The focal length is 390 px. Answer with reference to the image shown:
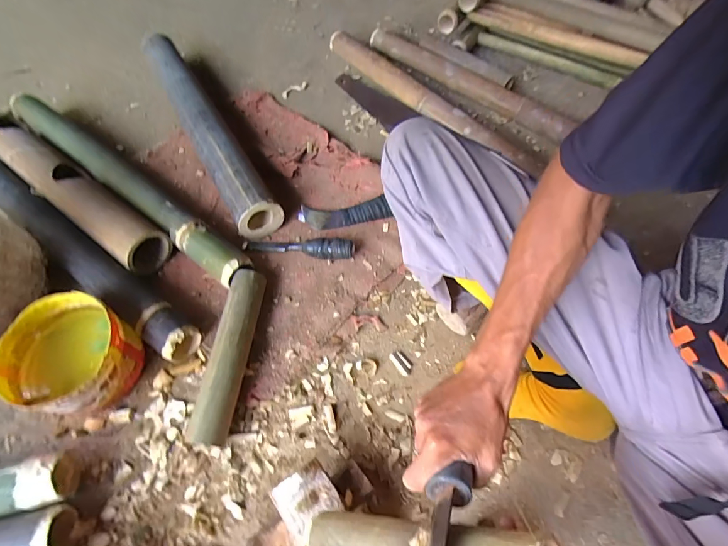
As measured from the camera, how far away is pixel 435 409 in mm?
349

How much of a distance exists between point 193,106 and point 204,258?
341 millimetres

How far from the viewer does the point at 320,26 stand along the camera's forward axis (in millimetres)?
1059

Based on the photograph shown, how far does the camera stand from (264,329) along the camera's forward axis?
0.617 meters

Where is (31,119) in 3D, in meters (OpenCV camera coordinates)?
(-0.655, -0.302, 0.759)

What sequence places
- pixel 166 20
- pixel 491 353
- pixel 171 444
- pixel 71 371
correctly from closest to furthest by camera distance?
pixel 491 353, pixel 171 444, pixel 71 371, pixel 166 20

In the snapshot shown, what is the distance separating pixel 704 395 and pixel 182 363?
24.33 inches

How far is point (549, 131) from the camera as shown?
30.86 inches

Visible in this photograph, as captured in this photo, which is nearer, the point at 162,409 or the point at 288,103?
the point at 162,409

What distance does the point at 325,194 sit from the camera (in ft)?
2.437

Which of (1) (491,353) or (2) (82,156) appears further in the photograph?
(2) (82,156)

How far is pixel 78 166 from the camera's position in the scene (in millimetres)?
698

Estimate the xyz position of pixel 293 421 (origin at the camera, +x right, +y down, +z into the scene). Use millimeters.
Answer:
(-101, 214, 554)

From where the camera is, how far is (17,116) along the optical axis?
30.41 inches

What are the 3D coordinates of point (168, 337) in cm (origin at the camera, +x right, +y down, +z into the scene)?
(-27.6, 9.1, 54.6)

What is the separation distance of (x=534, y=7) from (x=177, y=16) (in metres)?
1.011

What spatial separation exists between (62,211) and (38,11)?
0.777 m

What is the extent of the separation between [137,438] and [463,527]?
1.494 feet

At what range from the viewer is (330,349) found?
602 mm

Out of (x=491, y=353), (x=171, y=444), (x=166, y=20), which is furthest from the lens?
(x=166, y=20)

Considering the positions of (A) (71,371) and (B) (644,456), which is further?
(A) (71,371)

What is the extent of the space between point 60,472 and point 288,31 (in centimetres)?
107.3

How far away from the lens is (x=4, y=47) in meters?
0.913
